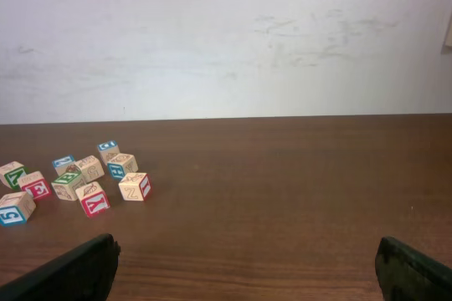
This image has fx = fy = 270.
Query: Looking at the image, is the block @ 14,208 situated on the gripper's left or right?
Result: I'd say left.
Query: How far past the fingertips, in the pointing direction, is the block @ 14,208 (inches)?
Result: 8.5in in the pointing direction.
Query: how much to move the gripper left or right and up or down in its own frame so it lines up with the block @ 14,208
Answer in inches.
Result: Go 12.0in to the left and 5.7in down.
